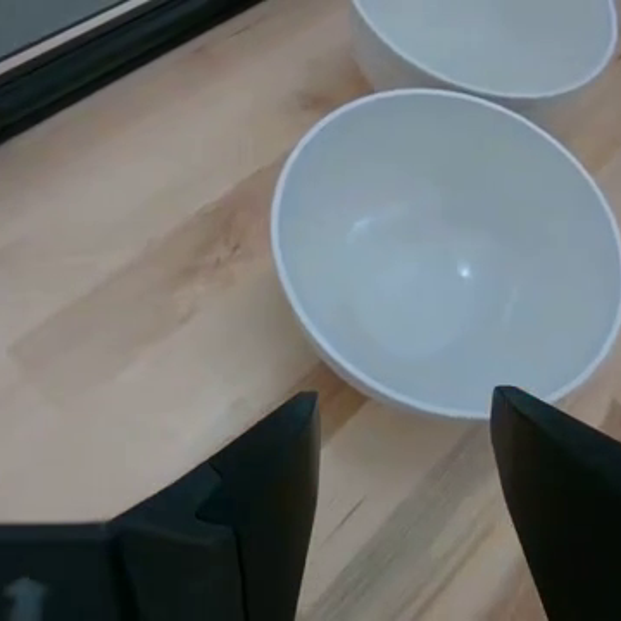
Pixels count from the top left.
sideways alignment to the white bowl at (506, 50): Right by 9.3 centimetres.
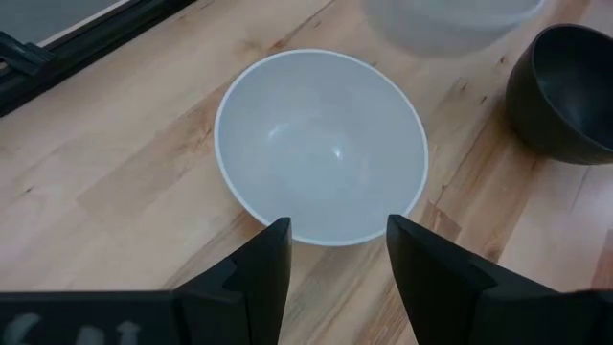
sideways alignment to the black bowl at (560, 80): Right by 27.1 centimetres.
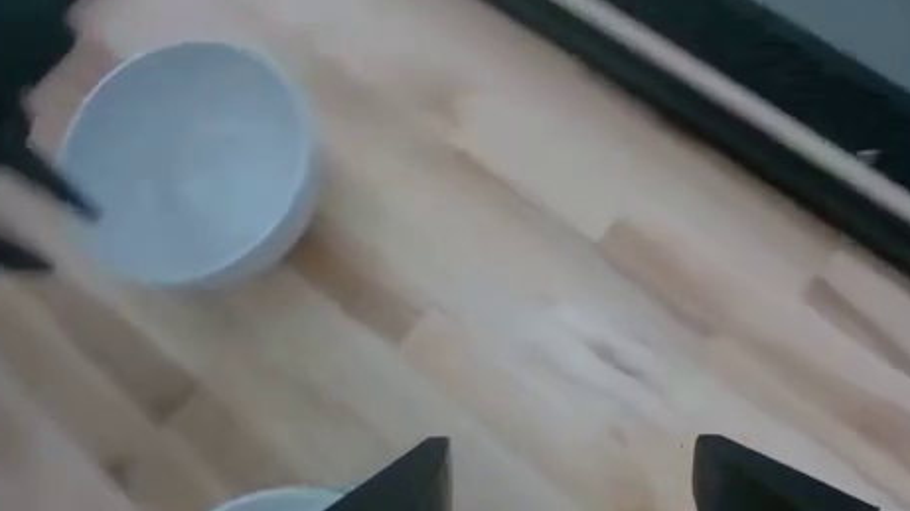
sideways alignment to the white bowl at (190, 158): Left by 22.5 centimetres.
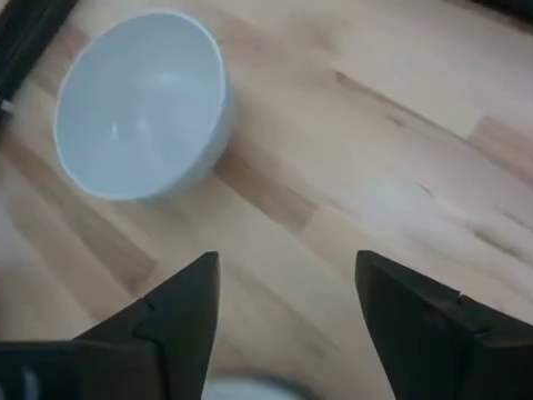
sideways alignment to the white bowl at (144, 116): Left by 11.4 centimetres.
